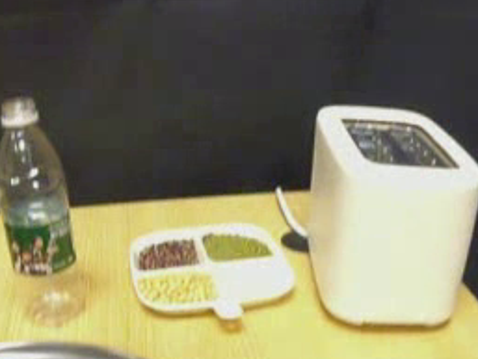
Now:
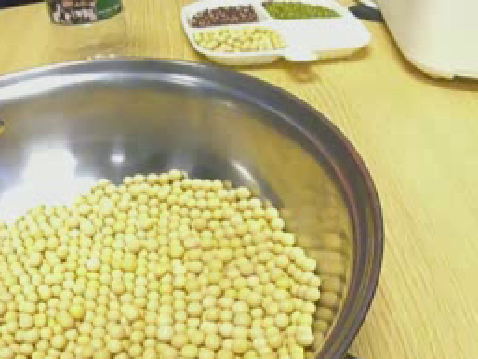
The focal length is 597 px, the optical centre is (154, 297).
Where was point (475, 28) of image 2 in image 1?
[384, 279]
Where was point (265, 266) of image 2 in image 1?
out of view
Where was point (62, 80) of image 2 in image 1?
[19, 357]
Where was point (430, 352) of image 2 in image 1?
out of view
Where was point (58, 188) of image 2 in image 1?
out of view
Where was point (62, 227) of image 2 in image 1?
out of view
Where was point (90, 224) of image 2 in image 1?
out of view
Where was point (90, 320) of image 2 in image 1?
out of view
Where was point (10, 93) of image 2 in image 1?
out of view
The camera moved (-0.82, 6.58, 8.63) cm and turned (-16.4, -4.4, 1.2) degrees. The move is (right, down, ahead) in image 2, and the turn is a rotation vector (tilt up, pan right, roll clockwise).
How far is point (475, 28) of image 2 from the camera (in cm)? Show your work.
Match in image 1: (384, 279)
Lens distortion: too large to triangulate
Estimated depth ≈ 34.8 cm
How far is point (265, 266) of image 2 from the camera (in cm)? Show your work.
Match in image 1: out of view, so can't triangulate
Estimated depth ≈ 24.9 cm
